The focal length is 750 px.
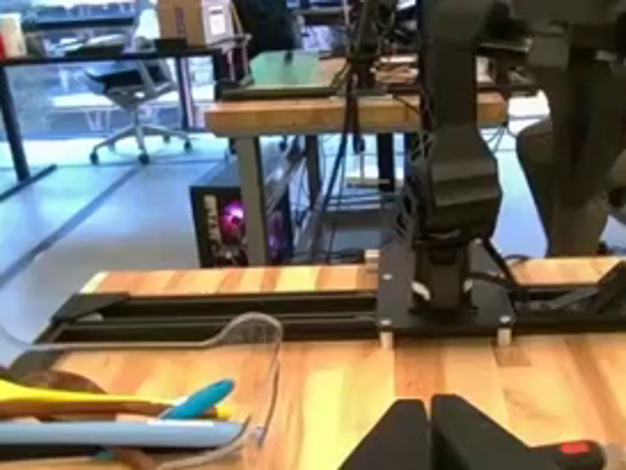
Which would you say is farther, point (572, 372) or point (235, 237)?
point (235, 237)

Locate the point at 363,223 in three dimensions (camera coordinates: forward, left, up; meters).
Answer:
(2.872, -0.199, 0.040)

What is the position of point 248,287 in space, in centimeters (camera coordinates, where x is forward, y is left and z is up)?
(80.6, 6.8, -5.8)

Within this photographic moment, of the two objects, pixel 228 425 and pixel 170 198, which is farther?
pixel 170 198

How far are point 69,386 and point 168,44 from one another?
10.983ft

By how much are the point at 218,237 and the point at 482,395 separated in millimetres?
2058

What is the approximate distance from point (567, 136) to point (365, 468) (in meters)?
0.344

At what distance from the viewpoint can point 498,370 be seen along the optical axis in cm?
60.9

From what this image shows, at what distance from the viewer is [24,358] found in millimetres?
645

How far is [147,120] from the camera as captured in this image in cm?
468.6

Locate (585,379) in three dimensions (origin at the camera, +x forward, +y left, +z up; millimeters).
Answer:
(585, -223, -118)

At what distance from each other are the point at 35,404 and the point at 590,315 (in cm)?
46.9

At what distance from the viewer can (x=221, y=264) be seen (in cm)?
260.4

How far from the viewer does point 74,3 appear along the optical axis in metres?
4.509

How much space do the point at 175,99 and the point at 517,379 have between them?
14.020 ft

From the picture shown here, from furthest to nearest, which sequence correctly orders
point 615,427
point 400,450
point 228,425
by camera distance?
point 615,427 → point 228,425 → point 400,450

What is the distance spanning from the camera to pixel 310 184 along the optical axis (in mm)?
2887

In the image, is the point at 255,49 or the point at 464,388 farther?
the point at 255,49

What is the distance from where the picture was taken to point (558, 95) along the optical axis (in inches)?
14.96

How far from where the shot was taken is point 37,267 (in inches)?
128.18

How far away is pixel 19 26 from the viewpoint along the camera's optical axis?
385.6cm

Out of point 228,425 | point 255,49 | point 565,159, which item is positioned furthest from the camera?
point 255,49

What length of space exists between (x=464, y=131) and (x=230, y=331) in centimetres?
27.6
